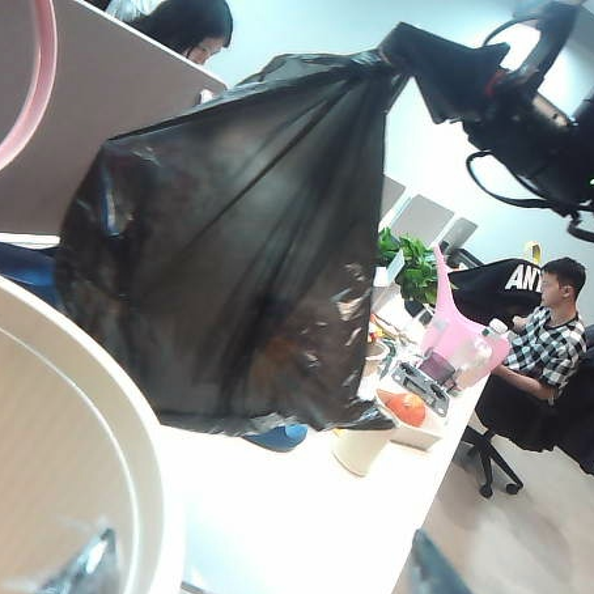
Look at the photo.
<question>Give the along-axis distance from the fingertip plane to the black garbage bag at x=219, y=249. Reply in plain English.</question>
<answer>Something like 0.353 meters.</answer>
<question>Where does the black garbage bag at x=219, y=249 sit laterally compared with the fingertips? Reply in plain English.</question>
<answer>It comes to 0.070 meters to the left.</answer>
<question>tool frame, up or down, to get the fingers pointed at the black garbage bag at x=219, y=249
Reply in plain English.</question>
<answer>It's down in the gripper's frame.</answer>
